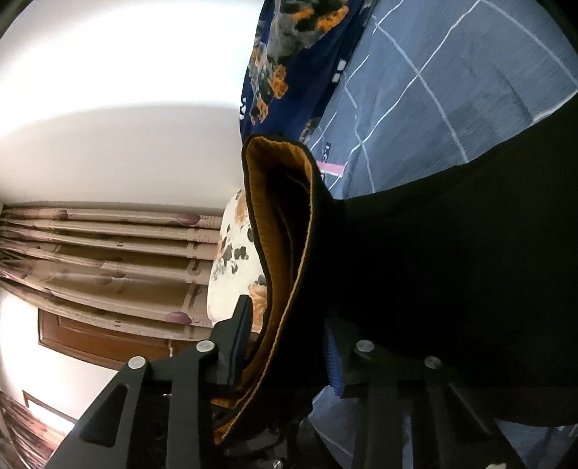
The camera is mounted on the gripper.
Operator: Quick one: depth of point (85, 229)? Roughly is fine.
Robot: 965 mm
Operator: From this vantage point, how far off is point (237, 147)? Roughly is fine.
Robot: 816 mm
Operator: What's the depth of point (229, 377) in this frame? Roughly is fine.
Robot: 70 mm
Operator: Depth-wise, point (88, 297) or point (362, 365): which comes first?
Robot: point (362, 365)
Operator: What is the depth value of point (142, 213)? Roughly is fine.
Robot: 1143 mm
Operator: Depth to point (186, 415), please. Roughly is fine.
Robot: 47 mm
